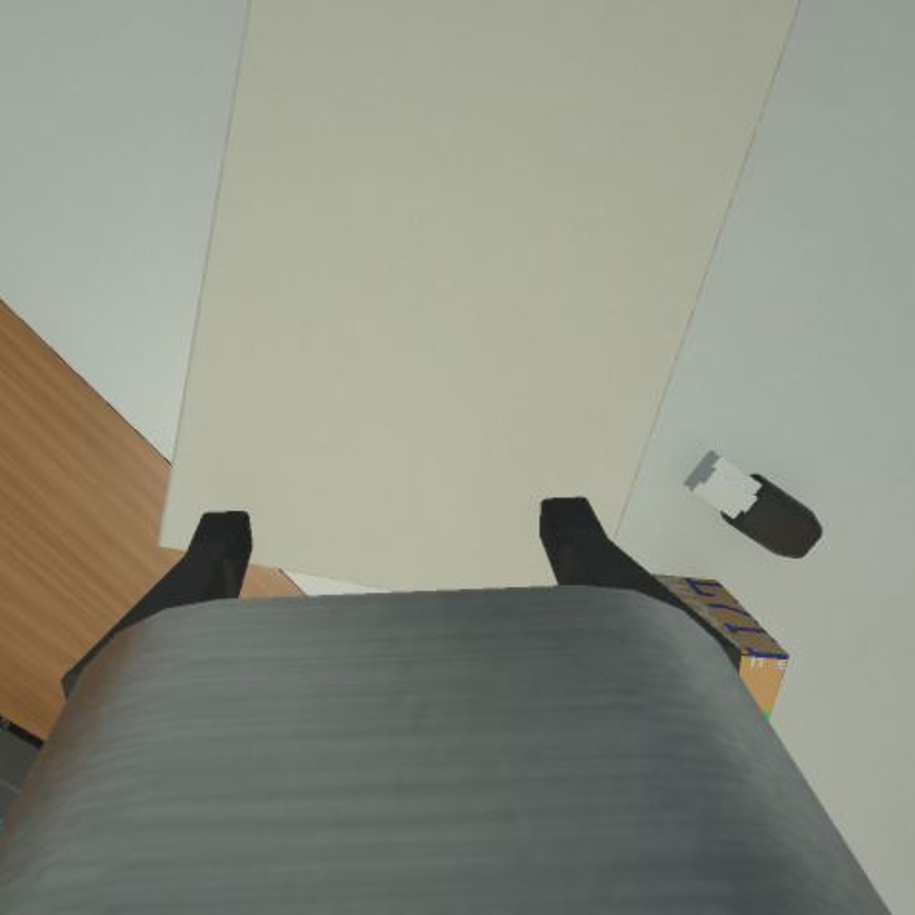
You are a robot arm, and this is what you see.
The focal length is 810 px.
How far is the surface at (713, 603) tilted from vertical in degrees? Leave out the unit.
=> 0
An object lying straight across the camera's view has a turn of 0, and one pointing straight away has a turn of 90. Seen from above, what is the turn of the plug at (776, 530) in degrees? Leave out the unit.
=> 35
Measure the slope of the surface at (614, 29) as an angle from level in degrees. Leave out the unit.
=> 0
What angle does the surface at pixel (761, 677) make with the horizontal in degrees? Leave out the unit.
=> 0
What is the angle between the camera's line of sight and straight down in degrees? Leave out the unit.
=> 19
